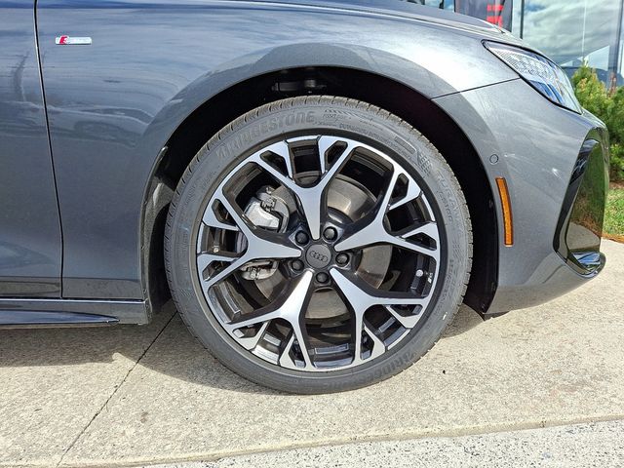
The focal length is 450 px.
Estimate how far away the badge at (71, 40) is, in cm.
91.7
